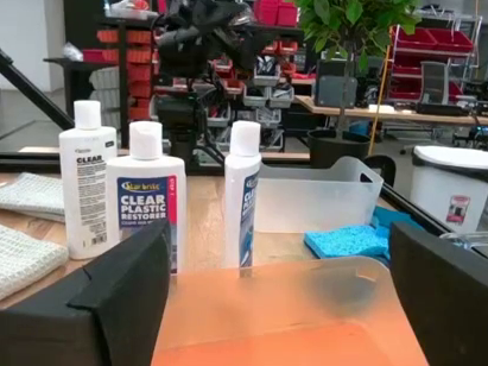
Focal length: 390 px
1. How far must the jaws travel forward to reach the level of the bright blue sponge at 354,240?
Approximately 34 cm
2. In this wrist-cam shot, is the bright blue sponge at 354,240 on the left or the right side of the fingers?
Right
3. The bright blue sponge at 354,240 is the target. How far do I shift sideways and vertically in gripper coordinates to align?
Right by 13 cm, down by 20 cm
